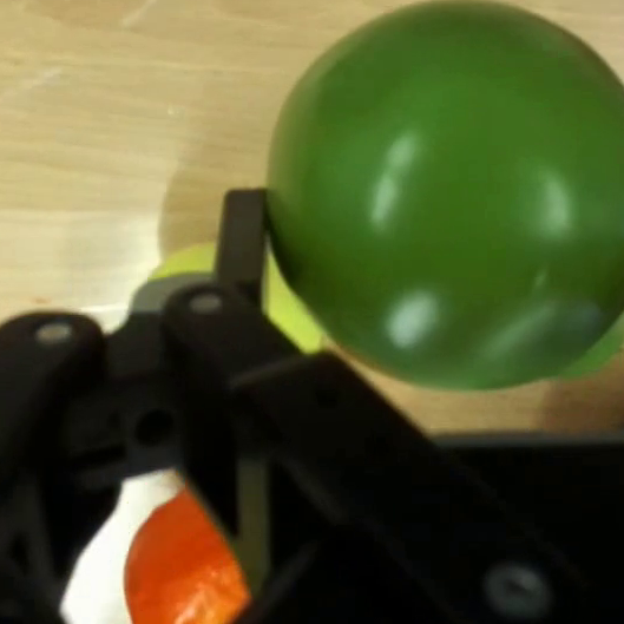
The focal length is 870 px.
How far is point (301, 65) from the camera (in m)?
0.25
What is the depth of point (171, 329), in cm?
11.1
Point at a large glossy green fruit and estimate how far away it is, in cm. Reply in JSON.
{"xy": [466, 185], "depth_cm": 12.8}
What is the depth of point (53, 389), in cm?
10.1
